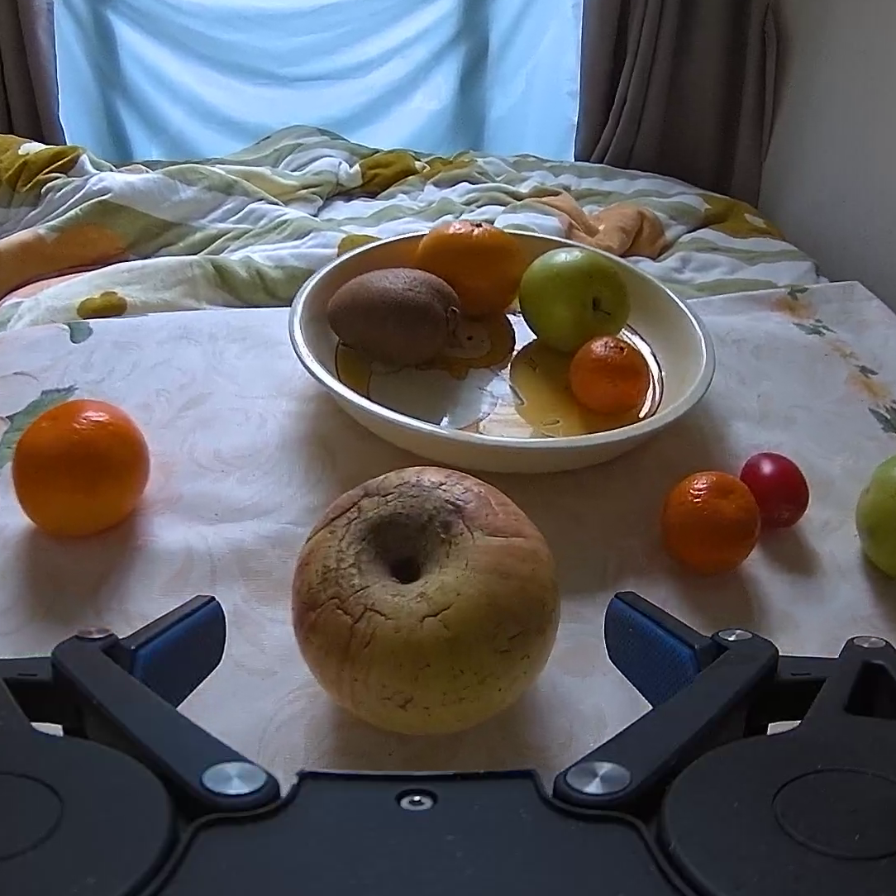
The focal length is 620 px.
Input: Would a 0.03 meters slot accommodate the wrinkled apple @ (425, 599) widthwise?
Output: no
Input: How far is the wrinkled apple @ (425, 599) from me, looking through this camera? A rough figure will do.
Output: Around 14 centimeters.
